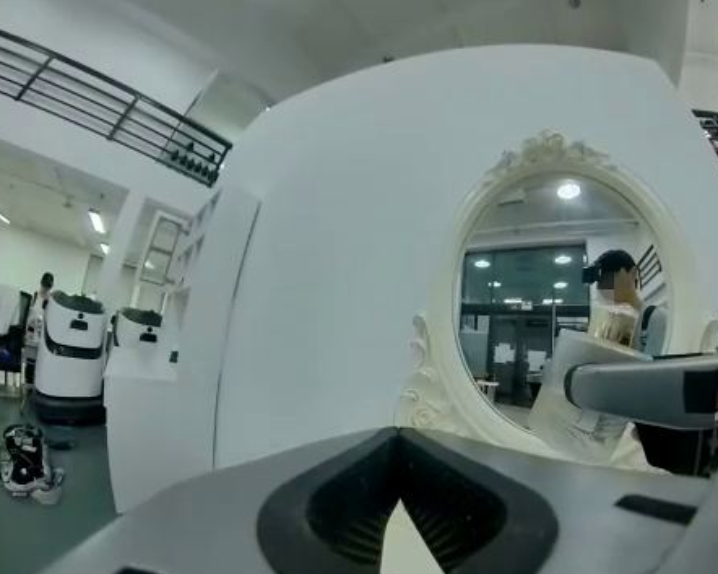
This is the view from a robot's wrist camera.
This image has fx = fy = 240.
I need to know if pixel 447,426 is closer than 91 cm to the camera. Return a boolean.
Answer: True
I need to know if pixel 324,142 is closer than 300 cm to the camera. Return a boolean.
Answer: True
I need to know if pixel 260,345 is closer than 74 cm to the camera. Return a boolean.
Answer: False
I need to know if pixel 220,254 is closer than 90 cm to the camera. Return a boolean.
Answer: False
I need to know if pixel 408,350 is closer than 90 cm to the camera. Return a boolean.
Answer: True
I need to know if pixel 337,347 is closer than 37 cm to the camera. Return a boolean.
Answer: False
